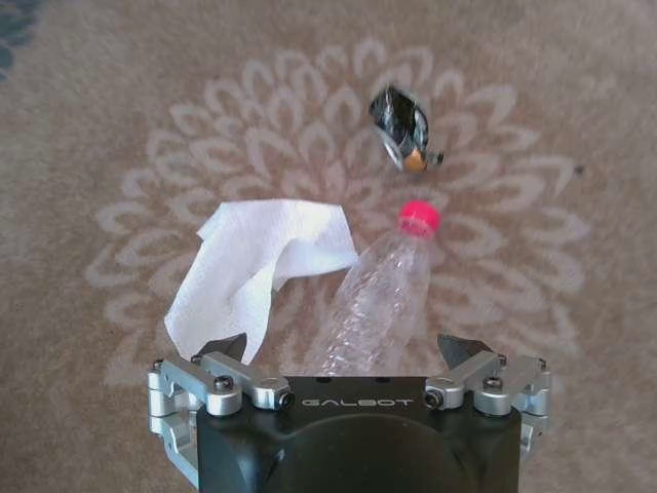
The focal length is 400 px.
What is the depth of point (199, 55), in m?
0.459
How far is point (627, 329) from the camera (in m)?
0.307
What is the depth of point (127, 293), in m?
0.359
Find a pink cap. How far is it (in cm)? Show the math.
Position in the image: (418, 216)
Edge pixels: (399, 218), (439, 218)
Apparent size = 439 − 399 = 40 px
True size ≈ 3.1 cm
Depth = focal length × true size ÷ apparent size = 400 × 3.1 ÷ 40 = 31.0 cm
